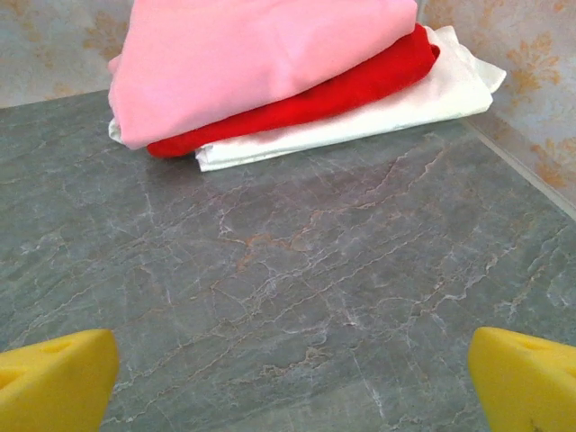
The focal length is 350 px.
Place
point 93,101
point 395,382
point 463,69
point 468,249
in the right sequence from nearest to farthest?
point 395,382 < point 468,249 < point 463,69 < point 93,101

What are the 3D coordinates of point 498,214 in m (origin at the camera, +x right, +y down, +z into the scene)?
(0.140, 0.001, 0.236)

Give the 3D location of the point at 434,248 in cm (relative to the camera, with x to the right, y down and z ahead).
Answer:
(8.9, 2.2, 21.9)

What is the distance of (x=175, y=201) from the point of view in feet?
0.84

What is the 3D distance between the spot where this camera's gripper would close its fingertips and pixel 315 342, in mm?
95

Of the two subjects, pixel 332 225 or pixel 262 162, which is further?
pixel 262 162

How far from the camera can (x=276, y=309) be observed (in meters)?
0.20

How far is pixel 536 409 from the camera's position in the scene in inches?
2.74

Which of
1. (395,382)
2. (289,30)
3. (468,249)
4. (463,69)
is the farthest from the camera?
(463,69)

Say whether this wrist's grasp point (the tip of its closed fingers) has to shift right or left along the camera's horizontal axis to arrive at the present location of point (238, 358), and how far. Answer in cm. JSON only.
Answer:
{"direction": "left", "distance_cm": 2.7}

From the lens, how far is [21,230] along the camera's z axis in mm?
244

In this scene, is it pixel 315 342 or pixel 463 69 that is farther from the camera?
pixel 463 69

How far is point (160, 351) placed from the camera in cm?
18.2

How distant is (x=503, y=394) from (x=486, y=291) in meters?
0.13

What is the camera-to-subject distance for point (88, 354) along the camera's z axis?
0.267ft

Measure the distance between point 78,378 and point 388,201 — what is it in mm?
212

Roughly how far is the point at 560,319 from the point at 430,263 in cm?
7.0

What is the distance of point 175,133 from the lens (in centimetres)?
24.2

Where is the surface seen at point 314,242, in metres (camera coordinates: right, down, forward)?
(0.015, 0.019, 0.227)

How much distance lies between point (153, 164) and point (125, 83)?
0.07 m

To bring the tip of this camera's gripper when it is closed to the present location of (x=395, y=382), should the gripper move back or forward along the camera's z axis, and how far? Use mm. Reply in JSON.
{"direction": "forward", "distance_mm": 74}

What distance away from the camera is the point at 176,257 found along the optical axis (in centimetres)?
22.3

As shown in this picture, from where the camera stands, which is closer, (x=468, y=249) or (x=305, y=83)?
(x=468, y=249)

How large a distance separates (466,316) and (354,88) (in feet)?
0.56

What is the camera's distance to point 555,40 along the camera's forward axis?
27.9cm

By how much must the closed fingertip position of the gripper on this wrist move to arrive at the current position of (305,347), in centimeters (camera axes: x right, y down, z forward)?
(0.7, 3.4, 8.7)

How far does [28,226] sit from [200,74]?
0.16 metres
